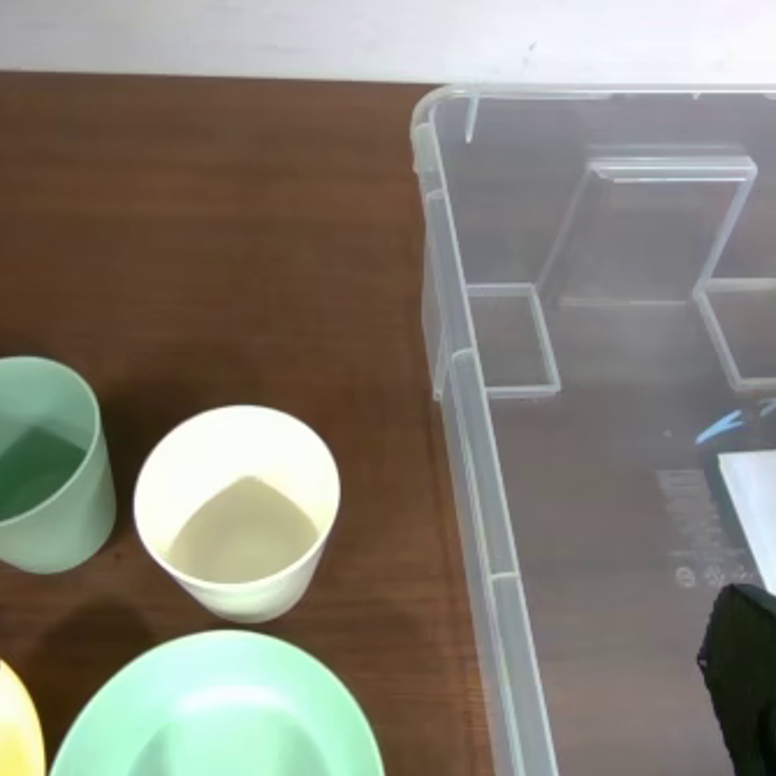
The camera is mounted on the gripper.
Distance between end-effector fingertips and the yellow dish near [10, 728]? 10.4 in.
How far must the jaws travel forward to reach the level of the mint green bowl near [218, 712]? 5.8 in.
In the gripper frame, what is the left/right and up/down move toward the mint green bowl? Left 2.2 in, down 7.8 in.
